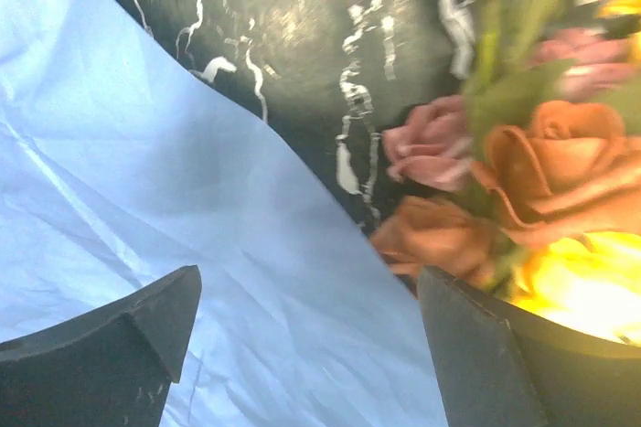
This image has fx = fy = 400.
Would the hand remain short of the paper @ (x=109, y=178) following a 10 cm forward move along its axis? No
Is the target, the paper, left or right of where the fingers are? Left
